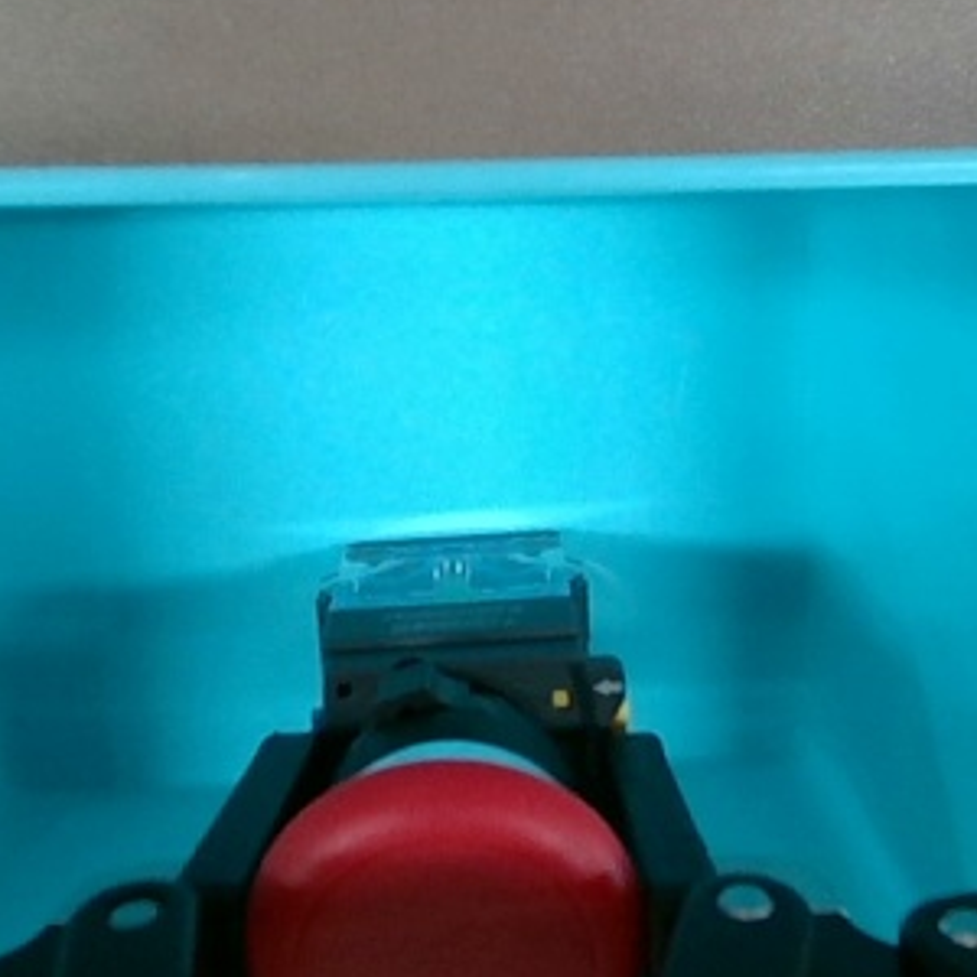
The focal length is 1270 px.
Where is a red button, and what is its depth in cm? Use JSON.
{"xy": [444, 929], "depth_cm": 11.5}
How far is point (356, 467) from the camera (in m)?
0.19
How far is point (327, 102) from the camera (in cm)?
18.2
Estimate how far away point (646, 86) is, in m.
0.18
